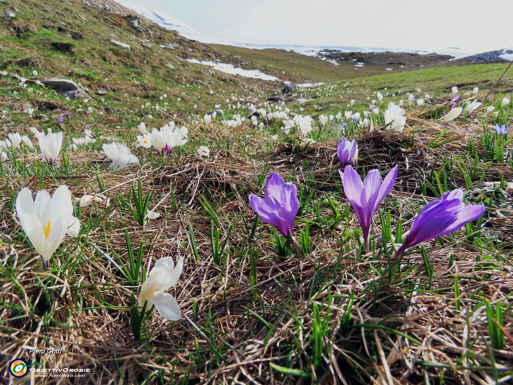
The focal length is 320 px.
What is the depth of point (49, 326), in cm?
19.2
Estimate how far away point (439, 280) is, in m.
0.203
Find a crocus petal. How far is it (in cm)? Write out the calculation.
Location: (386, 186)
Edge pixels: (374, 210), (397, 164)
Apparent size = √((397 - 374)² + (210 - 164)²) = 51 px
Physical size ≈ 3.3 cm
Distance from the camera = focal length × physical size / apparent size = 320 × 3.3 / 51 = 20.7 cm
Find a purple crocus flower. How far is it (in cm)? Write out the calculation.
Location: (440, 219)
Edge pixels: (397, 251), (480, 205)
Apparent size = √((480 - 397)² + (251 - 205)²) = 95 px
Physical size ≈ 5.6 cm
Distance from the camera = focal length × physical size / apparent size = 320 × 5.6 / 95 = 18.9 cm
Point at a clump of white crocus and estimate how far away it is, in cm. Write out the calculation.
Location: (46, 219)
Edge pixels: (41, 190), (47, 266)
Apparent size = √((47 - 41)² + (266 - 190)²) = 76 px
Physical size ≈ 4.6 cm
Distance from the camera = focal length × physical size / apparent size = 320 × 4.6 / 76 = 19.4 cm
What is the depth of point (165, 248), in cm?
27.8
